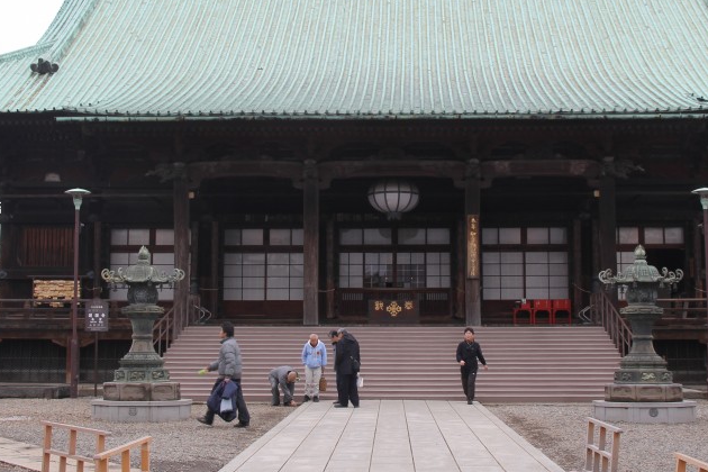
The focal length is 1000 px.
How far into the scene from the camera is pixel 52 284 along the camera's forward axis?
27.4m

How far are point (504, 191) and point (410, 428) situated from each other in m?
13.8

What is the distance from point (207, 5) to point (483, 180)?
11.7 m

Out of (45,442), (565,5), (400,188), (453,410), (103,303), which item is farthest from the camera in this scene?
(565,5)

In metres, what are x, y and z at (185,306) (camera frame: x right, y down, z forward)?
(-4.14, 1.73, 24.81)

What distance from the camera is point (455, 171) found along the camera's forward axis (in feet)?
82.6

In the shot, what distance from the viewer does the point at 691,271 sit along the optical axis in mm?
27227

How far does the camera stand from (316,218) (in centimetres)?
2509

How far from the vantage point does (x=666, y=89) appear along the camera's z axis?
25.7m

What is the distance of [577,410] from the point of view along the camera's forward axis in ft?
60.7

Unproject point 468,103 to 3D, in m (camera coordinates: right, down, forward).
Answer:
(2.85, -3.30, 24.81)

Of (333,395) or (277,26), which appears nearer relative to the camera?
(333,395)

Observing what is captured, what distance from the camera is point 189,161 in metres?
25.7

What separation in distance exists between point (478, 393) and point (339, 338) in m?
3.69

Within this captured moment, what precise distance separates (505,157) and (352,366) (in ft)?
33.1

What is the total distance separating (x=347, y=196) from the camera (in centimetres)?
2843

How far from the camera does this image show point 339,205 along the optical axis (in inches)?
1130

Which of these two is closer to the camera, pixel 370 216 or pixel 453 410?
pixel 453 410

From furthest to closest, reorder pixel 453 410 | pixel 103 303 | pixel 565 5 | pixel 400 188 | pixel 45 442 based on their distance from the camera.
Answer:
1. pixel 565 5
2. pixel 400 188
3. pixel 103 303
4. pixel 453 410
5. pixel 45 442

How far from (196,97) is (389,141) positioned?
5.17 meters

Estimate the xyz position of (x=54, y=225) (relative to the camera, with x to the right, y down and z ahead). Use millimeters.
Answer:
(-8268, -300, 27820)

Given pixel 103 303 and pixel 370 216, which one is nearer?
pixel 103 303

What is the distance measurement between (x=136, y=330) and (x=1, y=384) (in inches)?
287
